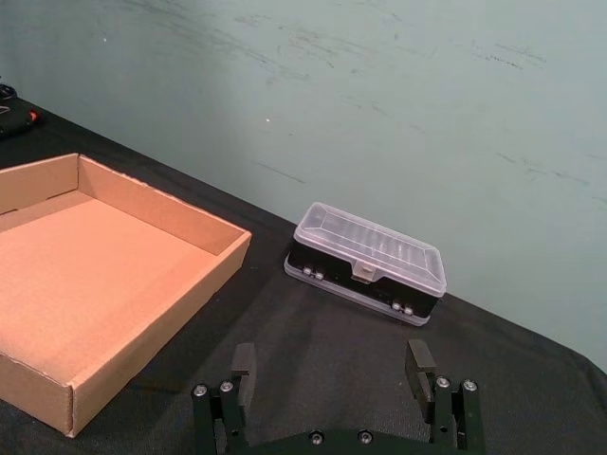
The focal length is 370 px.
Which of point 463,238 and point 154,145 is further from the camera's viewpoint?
point 154,145

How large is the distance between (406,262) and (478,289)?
41.4cm

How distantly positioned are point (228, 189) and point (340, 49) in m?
0.36

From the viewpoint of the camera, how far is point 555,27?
529 millimetres

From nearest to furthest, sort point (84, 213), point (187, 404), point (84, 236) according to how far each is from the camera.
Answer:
point (187, 404)
point (84, 236)
point (84, 213)

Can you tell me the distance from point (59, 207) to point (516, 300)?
0.73m

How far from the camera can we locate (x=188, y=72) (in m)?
0.75

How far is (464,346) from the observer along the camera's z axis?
0.37 m

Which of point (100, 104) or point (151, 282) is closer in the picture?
point (151, 282)

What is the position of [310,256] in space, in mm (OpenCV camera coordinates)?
(8, 27, 364)

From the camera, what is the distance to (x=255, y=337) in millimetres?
294

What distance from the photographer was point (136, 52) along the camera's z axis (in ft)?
2.53

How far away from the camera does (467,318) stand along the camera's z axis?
41.1cm

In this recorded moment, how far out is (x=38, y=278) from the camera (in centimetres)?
27.3

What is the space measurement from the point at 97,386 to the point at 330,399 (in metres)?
0.15

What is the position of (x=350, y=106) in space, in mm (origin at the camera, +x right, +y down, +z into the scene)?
(85, -217, 666)

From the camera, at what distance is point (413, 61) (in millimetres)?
605

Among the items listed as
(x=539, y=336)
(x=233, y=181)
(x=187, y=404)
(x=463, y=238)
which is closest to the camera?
(x=187, y=404)

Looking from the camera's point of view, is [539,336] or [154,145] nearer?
[539,336]

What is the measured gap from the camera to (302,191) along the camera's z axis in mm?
760

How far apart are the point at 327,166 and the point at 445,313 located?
0.39 meters

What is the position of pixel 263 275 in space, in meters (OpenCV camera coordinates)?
(-0.039, 0.047, 0.369)

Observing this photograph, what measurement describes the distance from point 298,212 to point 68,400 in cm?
62.4
